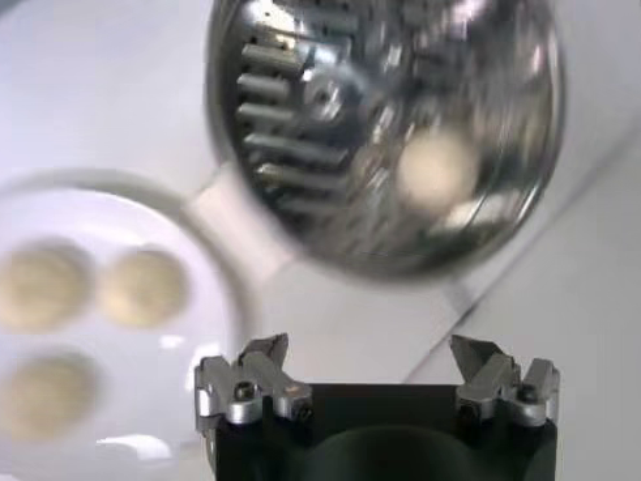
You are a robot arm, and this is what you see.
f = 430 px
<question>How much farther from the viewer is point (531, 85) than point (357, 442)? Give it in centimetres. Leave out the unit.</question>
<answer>24.4</answer>
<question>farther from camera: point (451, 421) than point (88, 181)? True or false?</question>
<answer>False</answer>
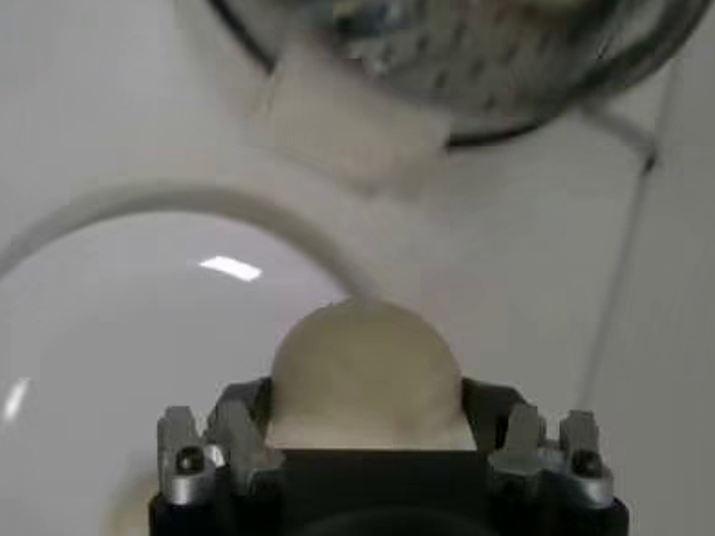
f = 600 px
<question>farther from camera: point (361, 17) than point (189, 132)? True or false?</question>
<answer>False</answer>
